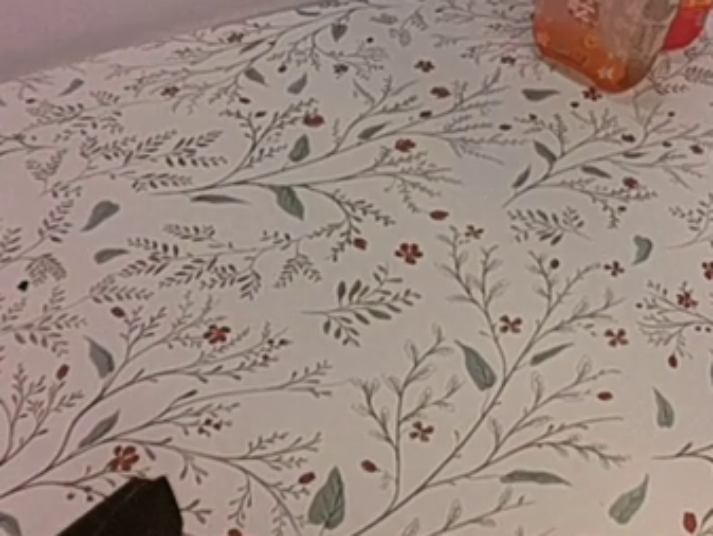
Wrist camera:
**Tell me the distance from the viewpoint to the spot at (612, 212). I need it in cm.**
About 46.6 cm

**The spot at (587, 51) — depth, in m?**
About 0.550 m

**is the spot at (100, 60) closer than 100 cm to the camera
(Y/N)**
Y

